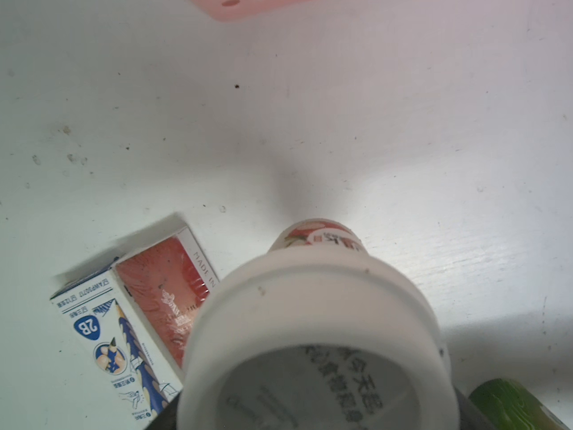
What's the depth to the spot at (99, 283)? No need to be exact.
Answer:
Its depth is about 19cm.
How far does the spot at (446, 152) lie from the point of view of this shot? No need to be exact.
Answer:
About 16cm.
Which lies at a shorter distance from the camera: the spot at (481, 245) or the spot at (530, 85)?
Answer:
That would be the spot at (530, 85).
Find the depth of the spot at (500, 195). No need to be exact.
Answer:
I'd say 16cm.
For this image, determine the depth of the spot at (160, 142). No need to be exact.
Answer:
Depth: 18cm.
